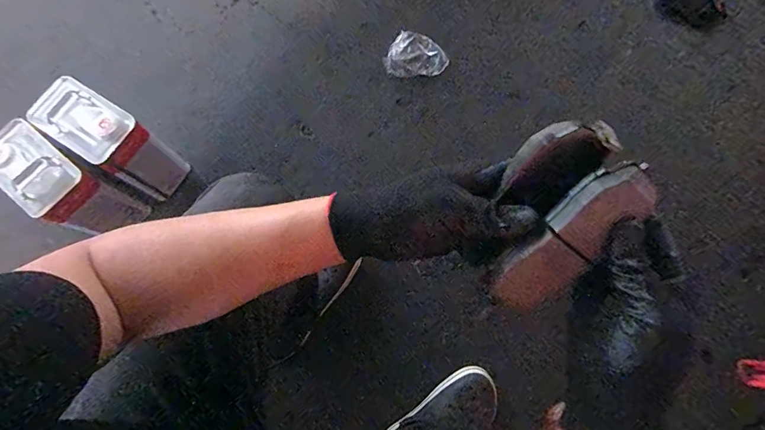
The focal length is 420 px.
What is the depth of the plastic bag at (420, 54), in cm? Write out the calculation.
Opposite edges: (383, 60), (449, 60)
True size ~ 16.2 cm
Size in the image = 449 - 383 = 66 px
Distance = focal length * true size / size in the image = 420 * 16.2 / 66 = 103.1 cm
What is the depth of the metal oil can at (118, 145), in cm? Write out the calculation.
Opposite edges: (42, 93), (181, 184)
True size ~ 32.3 cm
Size in the image = sqrt((181 - 42)**2 + (184 - 93)**2) = 166 px
Distance = focal length * true size / size in the image = 420 * 32.3 / 166 = 81.7 cm
